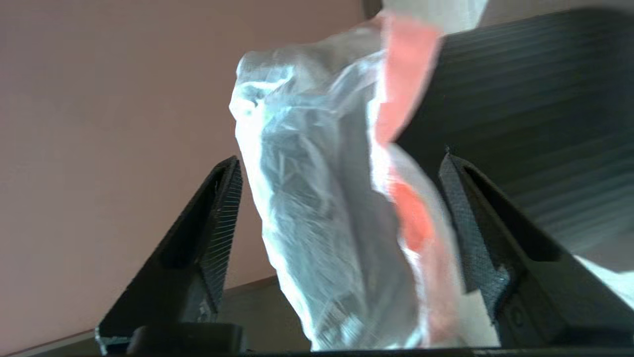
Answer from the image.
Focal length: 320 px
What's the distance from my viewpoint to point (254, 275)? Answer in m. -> 0.793 m.
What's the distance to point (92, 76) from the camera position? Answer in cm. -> 63.5 cm.
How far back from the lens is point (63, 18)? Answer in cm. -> 60.6 cm.
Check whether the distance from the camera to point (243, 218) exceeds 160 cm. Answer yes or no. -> No.
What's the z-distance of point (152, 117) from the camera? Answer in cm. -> 66.9 cm.
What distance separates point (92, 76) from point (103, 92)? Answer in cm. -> 3.5 cm.
